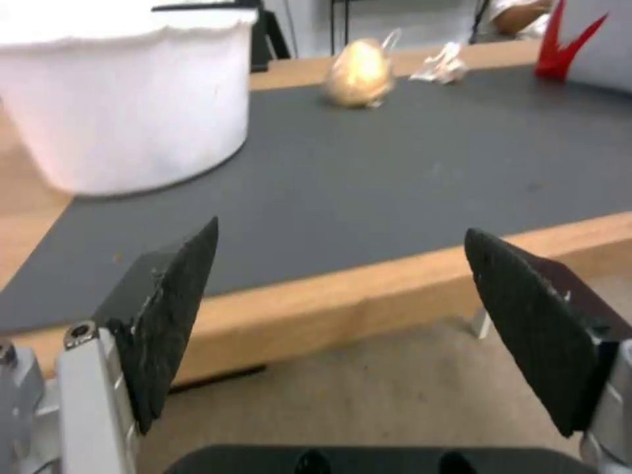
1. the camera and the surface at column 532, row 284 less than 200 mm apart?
yep
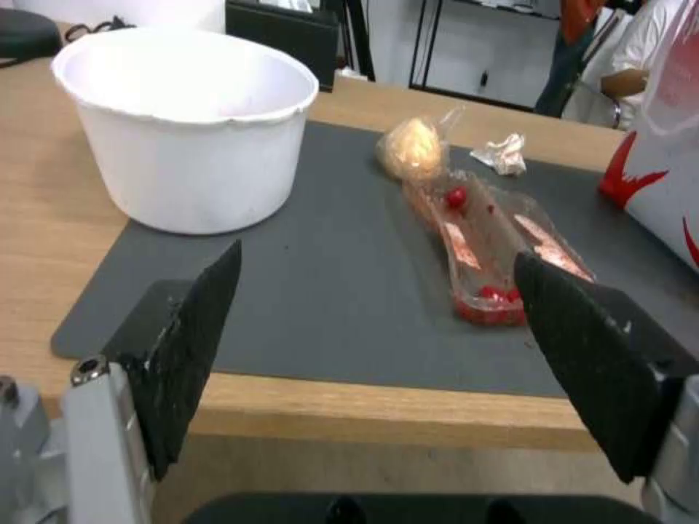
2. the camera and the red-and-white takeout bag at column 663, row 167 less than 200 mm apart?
nope
